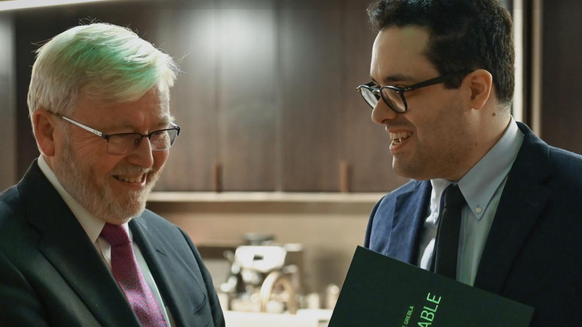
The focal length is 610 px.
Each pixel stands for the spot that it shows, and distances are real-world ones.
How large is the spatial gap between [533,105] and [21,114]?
121 inches

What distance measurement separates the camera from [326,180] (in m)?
3.72

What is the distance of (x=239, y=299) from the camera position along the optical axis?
3.69 metres

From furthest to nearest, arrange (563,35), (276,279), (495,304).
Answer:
1. (276,279)
2. (563,35)
3. (495,304)

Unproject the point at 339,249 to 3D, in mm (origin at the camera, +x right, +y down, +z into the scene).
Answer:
(318, 573, 4061)

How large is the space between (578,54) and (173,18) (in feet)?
7.57

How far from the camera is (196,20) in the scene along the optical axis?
12.4ft

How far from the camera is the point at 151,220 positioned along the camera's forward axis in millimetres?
1484

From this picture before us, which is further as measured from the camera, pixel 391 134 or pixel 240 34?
pixel 240 34

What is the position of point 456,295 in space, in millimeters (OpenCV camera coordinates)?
(286, 228, 1056)

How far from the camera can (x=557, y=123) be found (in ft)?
9.73

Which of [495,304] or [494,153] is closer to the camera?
[495,304]

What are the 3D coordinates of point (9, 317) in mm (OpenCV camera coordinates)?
(-476, 261, 1039)

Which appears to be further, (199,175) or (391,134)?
(199,175)

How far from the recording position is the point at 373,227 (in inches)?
59.0

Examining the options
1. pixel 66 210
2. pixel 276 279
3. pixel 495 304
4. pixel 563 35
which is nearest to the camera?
pixel 495 304

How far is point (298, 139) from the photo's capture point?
373 centimetres

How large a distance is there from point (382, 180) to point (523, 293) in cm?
255

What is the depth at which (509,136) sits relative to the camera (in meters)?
1.27

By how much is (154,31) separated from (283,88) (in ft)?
2.93

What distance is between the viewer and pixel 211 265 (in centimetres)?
414

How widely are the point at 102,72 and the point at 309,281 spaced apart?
3014mm

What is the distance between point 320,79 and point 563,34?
135 centimetres
